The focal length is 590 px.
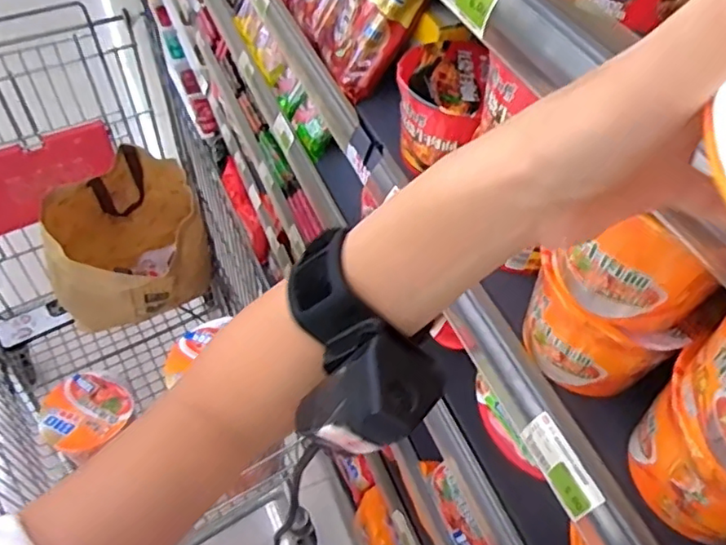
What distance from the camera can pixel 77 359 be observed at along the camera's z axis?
1159 mm

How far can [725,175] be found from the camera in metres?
0.134

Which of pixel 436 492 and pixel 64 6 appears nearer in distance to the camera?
pixel 436 492

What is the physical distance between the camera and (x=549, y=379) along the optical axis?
19.68 inches

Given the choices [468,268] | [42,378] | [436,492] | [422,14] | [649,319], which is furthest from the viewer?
[42,378]

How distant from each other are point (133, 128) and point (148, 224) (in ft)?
0.647

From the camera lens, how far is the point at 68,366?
3.772 feet

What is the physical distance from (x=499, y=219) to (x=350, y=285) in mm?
67

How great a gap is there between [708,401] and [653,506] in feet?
0.437

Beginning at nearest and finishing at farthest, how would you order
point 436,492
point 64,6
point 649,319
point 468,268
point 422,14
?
point 468,268 < point 649,319 < point 422,14 < point 436,492 < point 64,6

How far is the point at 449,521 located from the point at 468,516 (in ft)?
0.101

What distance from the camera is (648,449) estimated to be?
0.428 metres

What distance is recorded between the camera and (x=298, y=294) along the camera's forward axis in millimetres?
249

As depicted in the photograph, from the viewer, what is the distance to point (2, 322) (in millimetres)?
1187

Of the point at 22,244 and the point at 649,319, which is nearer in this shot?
the point at 649,319

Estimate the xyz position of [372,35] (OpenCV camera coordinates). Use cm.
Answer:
(1.1, -28.0, 69.5)

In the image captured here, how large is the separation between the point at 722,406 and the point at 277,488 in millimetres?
1038

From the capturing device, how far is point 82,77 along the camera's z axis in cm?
106.3

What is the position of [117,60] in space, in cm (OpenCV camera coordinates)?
(-45.2, -38.9, 108.1)

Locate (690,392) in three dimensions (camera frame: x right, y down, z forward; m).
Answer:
(0.205, 0.075, 0.368)

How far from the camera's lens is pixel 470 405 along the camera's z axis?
724 mm

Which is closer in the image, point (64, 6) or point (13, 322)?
point (64, 6)

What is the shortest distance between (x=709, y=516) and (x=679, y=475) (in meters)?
0.031
